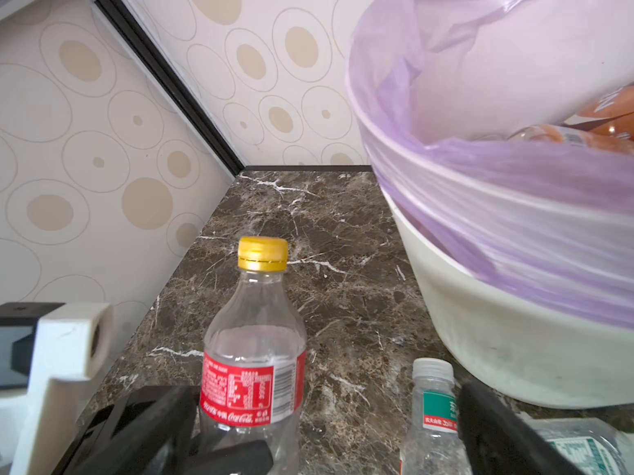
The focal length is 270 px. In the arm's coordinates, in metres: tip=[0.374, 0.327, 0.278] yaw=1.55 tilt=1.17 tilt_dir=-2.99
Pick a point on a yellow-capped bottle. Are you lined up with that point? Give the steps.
Yellow-capped bottle: at (254, 337)
Where the gripper would land if lowered vertically: (411, 445)
Offset right in the image ~ -0.050 m
Offset up in the image ~ 0.035 m
Image right, in the arm's axes = (cos(yaw), sin(yaw)) = (cos(1.55), sin(1.55)) = (0.021, 1.000)
Image up, in the arm's axes = (-sin(yaw), cos(yaw)) = (-1.000, 0.021)
Move = offset right * image right + offset up * image up = -0.050 * (0.021, 1.000) + 0.035 * (-1.000, 0.021) = (-0.036, -0.049) m
New position = tip + move = (0.374, 0.327) + (-0.036, -0.049) = (0.338, 0.278) m
Distance to move = sqrt((-0.036)**2 + (-0.049)**2) = 0.061 m
Lined up (within 0.02 m)? 0.061 >= 0.02, so no
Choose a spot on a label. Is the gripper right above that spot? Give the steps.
Label: at (249, 396)
Where the gripper would land if lowered vertically: (411, 445)
Offset right in the image ~ -0.057 m
Offset up in the image ~ 0.011 m
Image right, in the arm's axes = (cos(yaw), sin(yaw)) = (cos(1.55), sin(1.55)) = (0.021, 1.000)
Image up, in the arm's axes = (-sin(yaw), cos(yaw)) = (-1.000, 0.021)
Move = offset right * image right + offset up * image up = -0.057 * (0.021, 1.000) + 0.011 * (-1.000, 0.021) = (-0.012, -0.057) m
New position = tip + move = (0.374, 0.327) + (-0.012, -0.057) = (0.362, 0.270) m
Distance to move = sqrt((-0.012)**2 + (-0.057)**2) = 0.058 m
Lined up (within 0.02 m)? 0.058 >= 0.02, so no
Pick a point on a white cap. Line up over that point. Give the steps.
White cap: at (429, 368)
Where the gripper would land if lowered vertically: (411, 445)
Offset right in the image ~ 0.029 m
Offset up in the image ~ 0.060 m
Image right, in the arm's axes = (cos(yaw), sin(yaw)) = (cos(1.55), sin(1.55)) = (0.021, 1.000)
Image up, in the arm's axes = (-sin(yaw), cos(yaw)) = (-1.000, 0.021)
Move = offset right * image right + offset up * image up = 0.029 * (0.021, 1.000) + 0.060 * (-1.000, 0.021) = (-0.059, 0.030) m
New position = tip + move = (0.374, 0.327) + (-0.059, 0.030) = (0.315, 0.357) m
Distance to move = sqrt((-0.059)**2 + 0.030**2) = 0.066 m
Lined up before the move (within 0.02 m)? 0.066 >= 0.02, so no
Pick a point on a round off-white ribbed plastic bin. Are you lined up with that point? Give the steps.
Round off-white ribbed plastic bin: at (554, 359)
Where the gripper would land if lowered vertically: (411, 445)
Offset right in the image ~ 0.093 m
Offset up in the image ~ 0.021 m
Image right, in the arm's axes = (cos(yaw), sin(yaw)) = (cos(1.55), sin(1.55)) = (0.021, 1.000)
Image up, in the arm's axes = (-sin(yaw), cos(yaw)) = (-1.000, 0.021)
Move = offset right * image right + offset up * image up = 0.093 * (0.021, 1.000) + 0.021 * (-1.000, 0.021) = (-0.019, 0.093) m
New position = tip + move = (0.374, 0.327) + (-0.019, 0.093) = (0.355, 0.420) m
Distance to move = sqrt((-0.019)**2 + 0.093**2) = 0.095 m
Lined up (within 0.02 m)? 0.095 >= 0.02, so no
